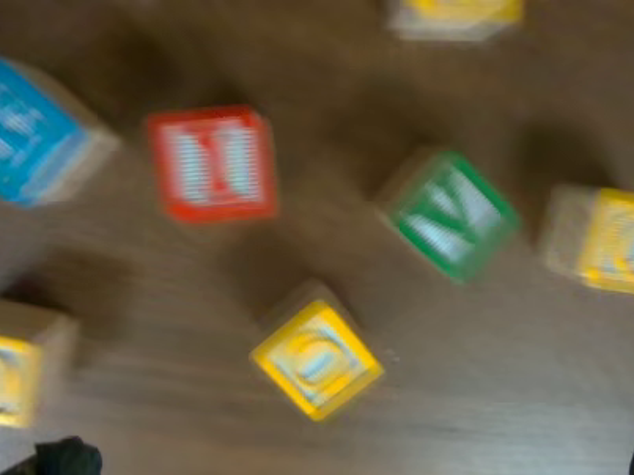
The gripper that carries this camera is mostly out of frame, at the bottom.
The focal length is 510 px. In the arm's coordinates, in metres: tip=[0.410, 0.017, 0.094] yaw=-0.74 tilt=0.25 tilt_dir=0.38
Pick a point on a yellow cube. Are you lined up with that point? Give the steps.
Yellow cube: pixel (315, 359)
Where the gripper would land: (321, 335)
Offset right in the picture ≈ -0.002 m
Offset up in the picture ≈ -0.008 m
Picture right, in the arm's axes = (cos(yaw), sin(yaw)) = (cos(-0.74), sin(-0.74)) = (0.738, -0.674)
Picture up, in the arm's axes = (-sin(yaw), cos(yaw)) = (0.674, 0.738)
Move = offset right · picture right + offset up · picture up = -0.002 · (0.738, -0.674) + (-0.008) · (0.674, 0.738) = (-0.007, -0.005) m
Target = tip + move = (0.410, 0.017) + (-0.007, -0.005) = (0.403, 0.012) m
Distance to move = √((-0.007)² + (-0.005)²) = 0.009 m
Lined up (within 0.02 m)? 0.009 < 0.02, so yes
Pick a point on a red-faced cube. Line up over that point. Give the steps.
Red-faced cube: pixel (214, 140)
Where the gripper would land: (321, 335)
Offset right in the picture ≈ -0.031 m
Offset up in the picture ≈ 0.060 m
Picture right, in the arm's axes = (cos(yaw), sin(yaw)) = (cos(-0.74), sin(-0.74)) = (0.738, -0.674)
Picture up, in the arm's axes = (-sin(yaw), cos(yaw)) = (0.674, 0.738)
Move = offset right · picture right + offset up · picture up = -0.031 · (0.738, -0.674) + 0.060 · (0.674, 0.738) = (0.018, 0.065) m
Target = tip + move = (0.410, 0.017) + (0.018, 0.065) = (0.428, 0.082) m
Distance to move = √(0.018² + 0.065²) = 0.067 m
Lined up before the move (within 0.02 m)? 0.067 ≥ 0.02, so no
